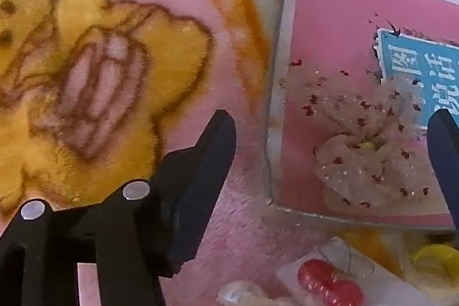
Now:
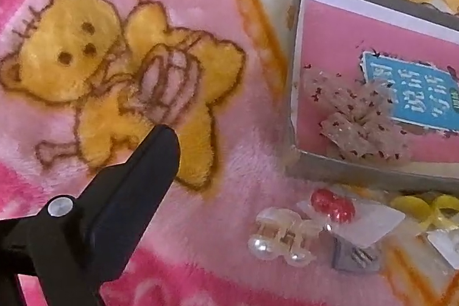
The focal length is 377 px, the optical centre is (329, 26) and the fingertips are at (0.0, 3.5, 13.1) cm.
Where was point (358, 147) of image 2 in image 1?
[370, 196]
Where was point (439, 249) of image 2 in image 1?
out of view
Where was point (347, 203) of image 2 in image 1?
[351, 286]
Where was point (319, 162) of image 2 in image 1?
[310, 219]
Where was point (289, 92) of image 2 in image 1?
[272, 93]
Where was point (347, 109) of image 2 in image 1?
[355, 125]
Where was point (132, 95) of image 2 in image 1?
[47, 107]
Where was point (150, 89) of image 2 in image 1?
[75, 94]
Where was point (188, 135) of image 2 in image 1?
[121, 166]
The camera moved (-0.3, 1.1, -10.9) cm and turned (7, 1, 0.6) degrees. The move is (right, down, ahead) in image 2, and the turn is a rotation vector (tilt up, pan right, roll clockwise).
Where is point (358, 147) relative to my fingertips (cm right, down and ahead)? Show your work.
In image 1: (370, 196)
Lens distortion: noticeable, but triangulation still works here
Corrected for the turn = (370, 196) rotated by (-7, -1, -0.6) degrees = (368, 254)
Parallax in y = 254 - 147 = 107 px
Pixels from centre = 254 - 26 = 228 px
Depth = (focal length * move down - pixels from centre * move ahead) / parallax = (377 * 1.1 - 228 * (-10.9)) / 107 = (414.7 - (-2485.2)) / 107 = 2899.9 / 107 = 27.1 cm
Right of the camera ≈ 2.2 cm
Down from the camera ≈ 9.1 cm
Offset = (right, down, depth) - fingertips = (2.2, 9.1, 27.1) - (0.0, 3.5, 13.1) = (2.2, 5.6, 14.0) cm
Between the fingers? no
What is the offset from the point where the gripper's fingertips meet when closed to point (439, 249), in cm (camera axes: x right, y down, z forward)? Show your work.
In image 1: out of view, so can't triangulate
Depth ≈ 24.9 cm
Right of the camera ≈ 8.7 cm
Down from the camera ≈ 17.6 cm
Offset = (right, down, depth) - fingertips = (8.7, 17.6, 24.9) - (0.0, 3.5, 13.1) = (8.7, 14.1, 11.8) cm
Between the fingers? no
